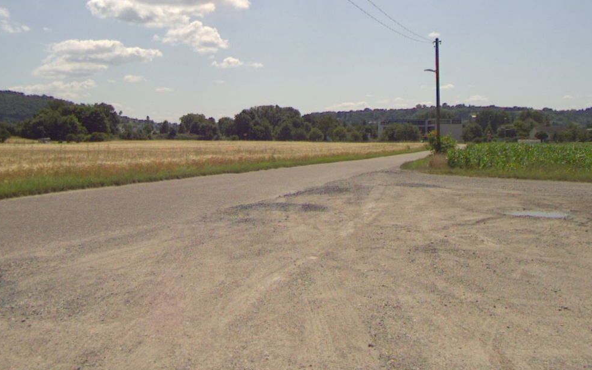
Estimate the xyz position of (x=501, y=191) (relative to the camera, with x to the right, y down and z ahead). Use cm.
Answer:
(531, 13, 1636)

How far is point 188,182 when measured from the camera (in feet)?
52.9

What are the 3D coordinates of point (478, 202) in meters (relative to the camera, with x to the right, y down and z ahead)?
(4.03, 0.34, 13.98)

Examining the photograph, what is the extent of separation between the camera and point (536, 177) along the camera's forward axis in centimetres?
2077

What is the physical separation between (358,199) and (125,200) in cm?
525

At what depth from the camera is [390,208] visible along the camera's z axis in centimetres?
1248

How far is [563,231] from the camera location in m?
10.3

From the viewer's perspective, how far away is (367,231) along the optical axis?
9373 mm

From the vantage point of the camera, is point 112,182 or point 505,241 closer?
point 505,241

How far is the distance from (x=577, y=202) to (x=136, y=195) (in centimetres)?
988

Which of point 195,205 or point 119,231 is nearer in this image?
point 119,231

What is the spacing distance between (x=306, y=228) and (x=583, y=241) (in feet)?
13.2

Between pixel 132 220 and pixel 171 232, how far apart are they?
4.42ft

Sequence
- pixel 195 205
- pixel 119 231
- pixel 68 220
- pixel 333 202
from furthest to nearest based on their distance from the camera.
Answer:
pixel 333 202 > pixel 195 205 > pixel 68 220 > pixel 119 231

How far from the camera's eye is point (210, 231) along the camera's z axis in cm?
886

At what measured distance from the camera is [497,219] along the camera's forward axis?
11.4 metres

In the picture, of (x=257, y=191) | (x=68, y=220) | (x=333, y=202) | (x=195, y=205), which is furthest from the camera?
(x=257, y=191)

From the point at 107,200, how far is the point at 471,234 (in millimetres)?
6737

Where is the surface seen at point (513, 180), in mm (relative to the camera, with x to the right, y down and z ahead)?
(6884, -206, 20093)

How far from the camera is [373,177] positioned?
20.3 m

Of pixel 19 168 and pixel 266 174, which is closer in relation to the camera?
pixel 19 168

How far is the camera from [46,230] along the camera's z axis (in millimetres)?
8157

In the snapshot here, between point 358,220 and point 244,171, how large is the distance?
35.0 feet
